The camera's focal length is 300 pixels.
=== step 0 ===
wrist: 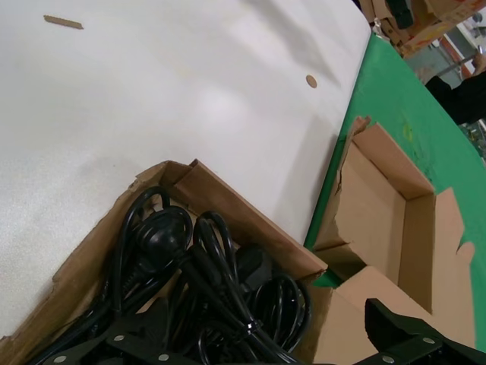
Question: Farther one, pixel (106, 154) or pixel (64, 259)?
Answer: pixel (106, 154)

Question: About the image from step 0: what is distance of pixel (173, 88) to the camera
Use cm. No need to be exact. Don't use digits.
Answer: thirty-five centimetres

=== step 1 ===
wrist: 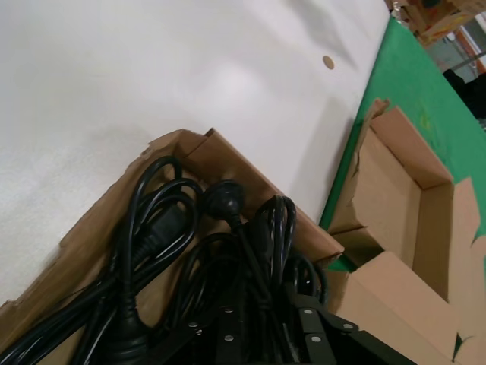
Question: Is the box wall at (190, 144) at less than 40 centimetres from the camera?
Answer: yes

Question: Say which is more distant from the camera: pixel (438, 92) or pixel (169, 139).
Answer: pixel (438, 92)

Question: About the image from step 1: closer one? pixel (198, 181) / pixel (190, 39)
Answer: pixel (198, 181)

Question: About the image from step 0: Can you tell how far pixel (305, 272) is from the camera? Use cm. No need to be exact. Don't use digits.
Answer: thirty-two centimetres

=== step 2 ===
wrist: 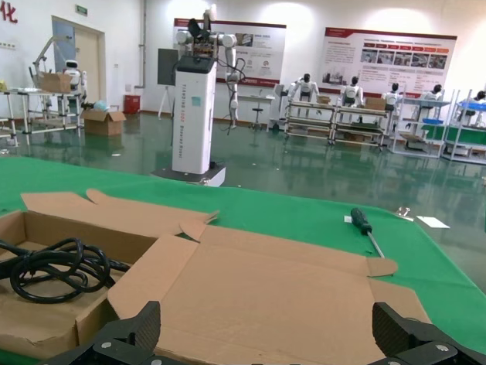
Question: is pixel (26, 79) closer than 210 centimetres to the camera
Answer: no

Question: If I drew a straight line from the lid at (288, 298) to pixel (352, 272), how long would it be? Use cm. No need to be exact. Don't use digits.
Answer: fourteen centimetres

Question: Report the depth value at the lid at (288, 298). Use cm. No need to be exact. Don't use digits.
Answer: thirty-seven centimetres

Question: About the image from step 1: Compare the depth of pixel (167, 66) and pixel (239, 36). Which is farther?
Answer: pixel (239, 36)

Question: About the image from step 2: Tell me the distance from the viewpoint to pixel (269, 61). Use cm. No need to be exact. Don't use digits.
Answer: six hundred twenty-three centimetres

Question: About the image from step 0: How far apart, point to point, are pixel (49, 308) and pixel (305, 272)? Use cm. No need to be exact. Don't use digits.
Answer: twenty-three centimetres

